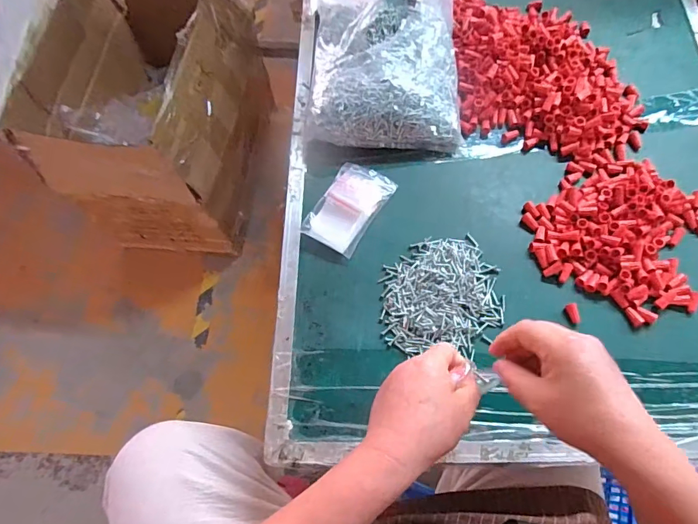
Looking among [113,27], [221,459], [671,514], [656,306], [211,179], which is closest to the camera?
[671,514]

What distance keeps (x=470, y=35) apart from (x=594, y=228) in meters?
0.326

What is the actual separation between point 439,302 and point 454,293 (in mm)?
21

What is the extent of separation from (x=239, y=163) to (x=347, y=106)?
781mm

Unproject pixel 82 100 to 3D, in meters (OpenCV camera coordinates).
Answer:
(-0.701, -0.423, 1.291)

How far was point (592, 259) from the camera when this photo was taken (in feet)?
1.574

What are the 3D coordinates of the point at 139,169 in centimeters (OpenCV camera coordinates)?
(-47.7, -20.9, 109.3)

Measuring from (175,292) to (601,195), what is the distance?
1.202 meters

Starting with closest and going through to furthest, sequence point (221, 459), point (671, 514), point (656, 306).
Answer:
point (671, 514)
point (656, 306)
point (221, 459)

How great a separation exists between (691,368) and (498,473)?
0.248 meters

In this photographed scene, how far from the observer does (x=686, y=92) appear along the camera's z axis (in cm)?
59.0

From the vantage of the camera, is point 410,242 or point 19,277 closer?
point 410,242

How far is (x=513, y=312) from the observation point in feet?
1.560

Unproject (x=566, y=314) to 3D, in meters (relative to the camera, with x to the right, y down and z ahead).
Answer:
(0.247, 0.060, 0.469)

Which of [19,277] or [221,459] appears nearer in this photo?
[221,459]

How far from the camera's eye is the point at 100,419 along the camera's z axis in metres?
1.283

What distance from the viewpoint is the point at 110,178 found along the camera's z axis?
1143 millimetres

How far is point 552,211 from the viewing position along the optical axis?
1.696ft

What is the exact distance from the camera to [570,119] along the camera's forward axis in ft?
1.810

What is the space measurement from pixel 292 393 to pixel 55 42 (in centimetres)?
119.8

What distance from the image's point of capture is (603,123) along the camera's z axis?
1.819 ft

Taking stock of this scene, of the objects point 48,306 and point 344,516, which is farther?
point 48,306

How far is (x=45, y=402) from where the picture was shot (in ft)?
4.351
